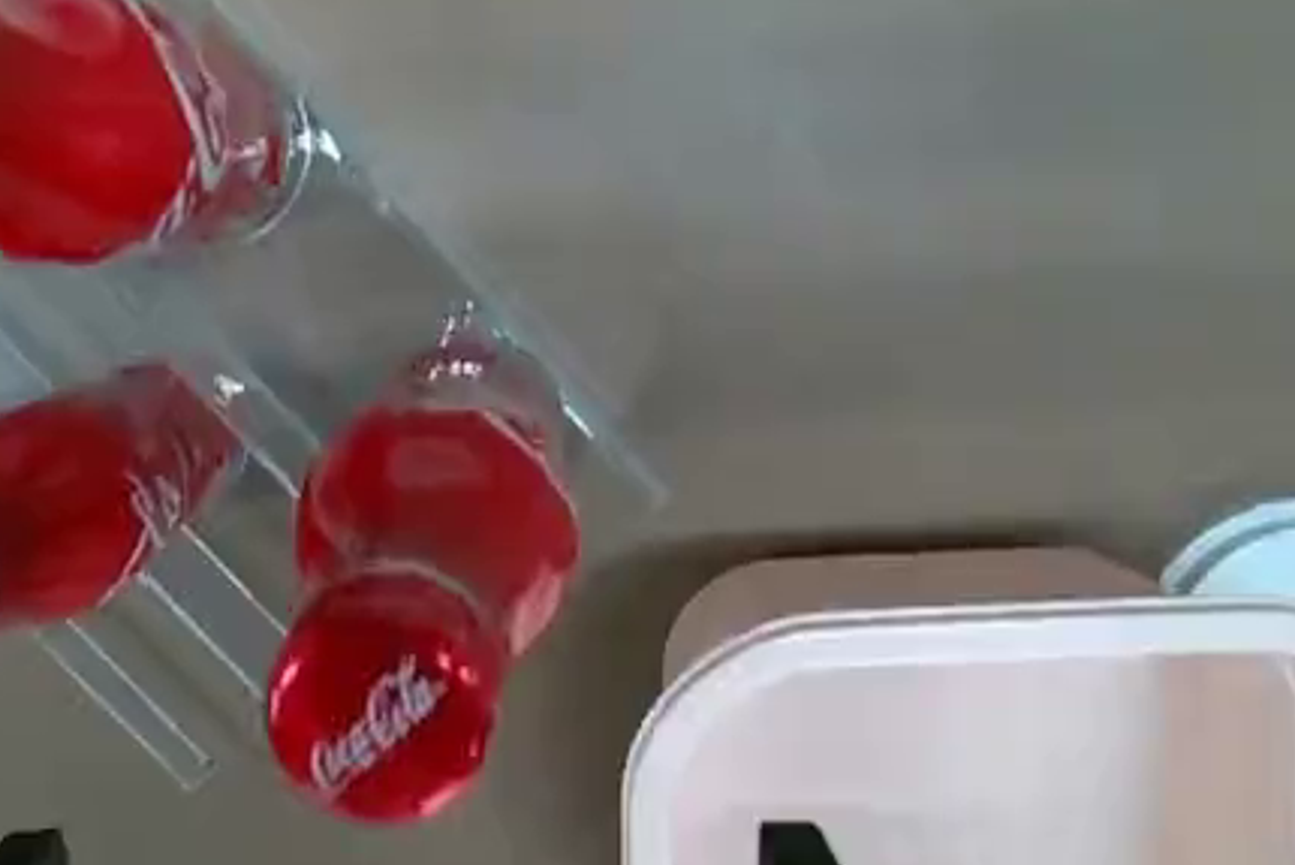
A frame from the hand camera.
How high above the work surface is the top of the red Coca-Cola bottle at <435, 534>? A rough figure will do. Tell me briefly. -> It reaches 33 centimeters.
